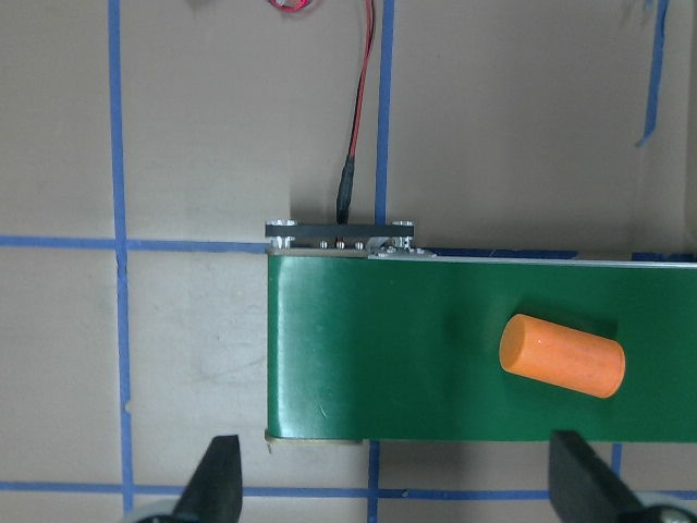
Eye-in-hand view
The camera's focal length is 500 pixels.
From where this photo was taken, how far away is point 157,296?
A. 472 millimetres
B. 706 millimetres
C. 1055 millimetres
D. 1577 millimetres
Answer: A. 472 millimetres
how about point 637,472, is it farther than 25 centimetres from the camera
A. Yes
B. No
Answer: A. Yes
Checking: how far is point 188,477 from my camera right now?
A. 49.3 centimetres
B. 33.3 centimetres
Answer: A. 49.3 centimetres
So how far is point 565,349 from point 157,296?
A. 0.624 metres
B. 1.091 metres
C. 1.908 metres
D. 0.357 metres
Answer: D. 0.357 metres
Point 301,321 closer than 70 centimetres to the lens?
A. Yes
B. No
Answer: A. Yes
